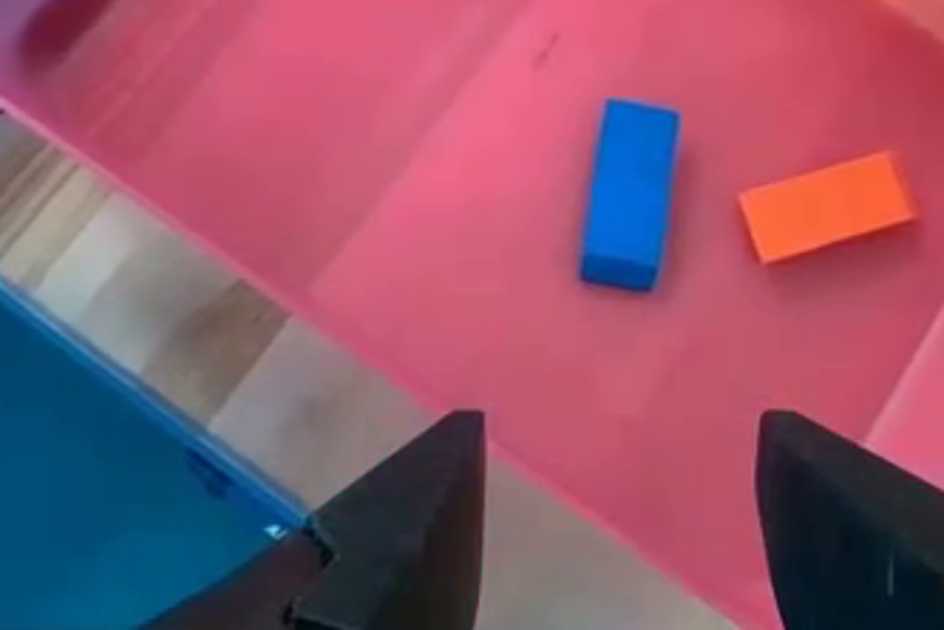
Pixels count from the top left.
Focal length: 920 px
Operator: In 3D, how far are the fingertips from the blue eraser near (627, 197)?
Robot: 14.0cm
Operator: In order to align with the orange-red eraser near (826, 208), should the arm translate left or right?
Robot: right
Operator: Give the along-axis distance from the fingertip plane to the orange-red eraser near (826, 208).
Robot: 14.3cm
